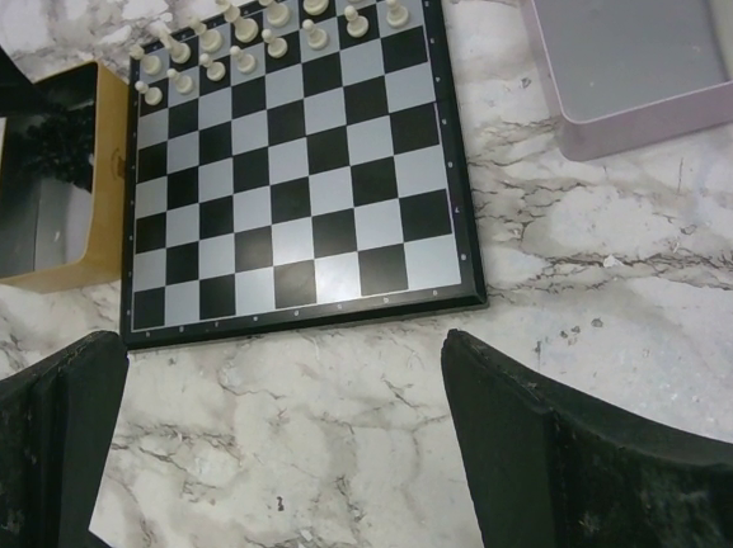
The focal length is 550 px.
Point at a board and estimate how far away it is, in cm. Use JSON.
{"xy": [302, 225], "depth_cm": 39.3}
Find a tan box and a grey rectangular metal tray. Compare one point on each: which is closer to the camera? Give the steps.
Tan box: pixel (60, 198), depth ≈ 52.4 cm
Grey rectangular metal tray: pixel (672, 43), depth ≈ 33.4 cm
Compare the depths: 33.4 < 52.4
Closer: grey rectangular metal tray
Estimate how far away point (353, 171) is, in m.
0.39
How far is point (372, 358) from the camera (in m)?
0.37
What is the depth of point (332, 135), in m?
0.40
